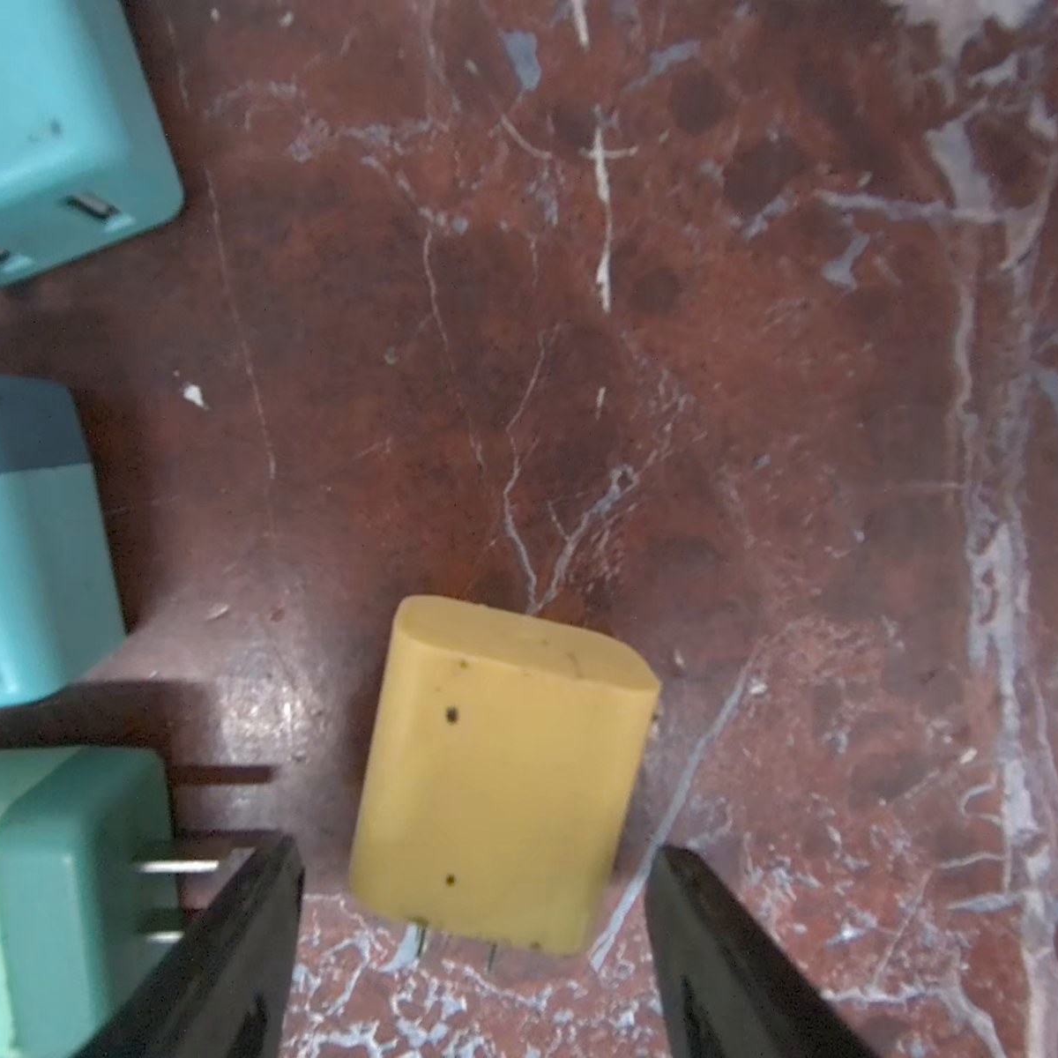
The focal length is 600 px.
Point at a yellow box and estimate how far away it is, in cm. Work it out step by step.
Location: (516, 707)
Opposite edges: (370, 747), (627, 806)
Size in pixels = sqrt((627 - 370)^2 + (806 - 747)^2) = 264 px
Real size: about 4.1 cm
Depth = focal length * real size / size in pixels = 600 * 4.1 / 264 = 9.3 cm
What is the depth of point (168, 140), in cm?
10.1
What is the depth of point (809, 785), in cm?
11.8
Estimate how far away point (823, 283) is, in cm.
10.5
